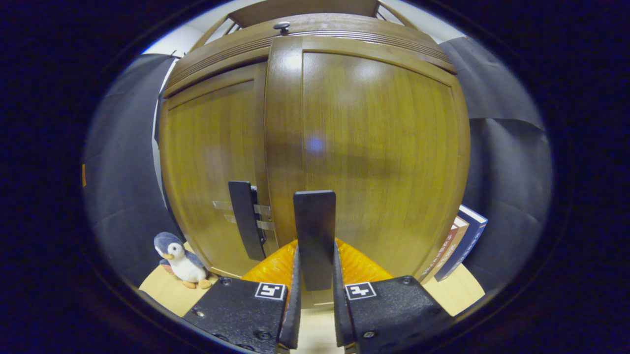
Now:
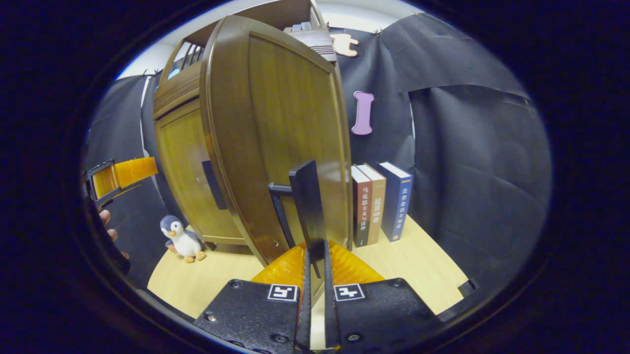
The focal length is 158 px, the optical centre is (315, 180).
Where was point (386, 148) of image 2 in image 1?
hidden
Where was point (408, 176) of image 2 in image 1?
[485, 221]
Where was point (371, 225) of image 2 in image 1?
[434, 269]
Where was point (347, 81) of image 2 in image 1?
hidden
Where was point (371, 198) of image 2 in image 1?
[449, 245]
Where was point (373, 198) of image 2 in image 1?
[450, 244]
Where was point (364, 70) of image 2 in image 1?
hidden
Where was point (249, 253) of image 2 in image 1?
hidden
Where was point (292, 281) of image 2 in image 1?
on the gripper
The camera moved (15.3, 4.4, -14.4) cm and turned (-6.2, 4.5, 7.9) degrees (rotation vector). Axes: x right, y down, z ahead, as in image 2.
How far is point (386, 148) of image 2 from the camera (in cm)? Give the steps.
Match in image 1: hidden, so can't triangulate
Depth by eye: about 97.5 cm
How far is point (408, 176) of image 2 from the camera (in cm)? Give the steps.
Match in image 1: (485, 221)
Lens distortion: too large to triangulate
Depth by eye: about 37.8 cm
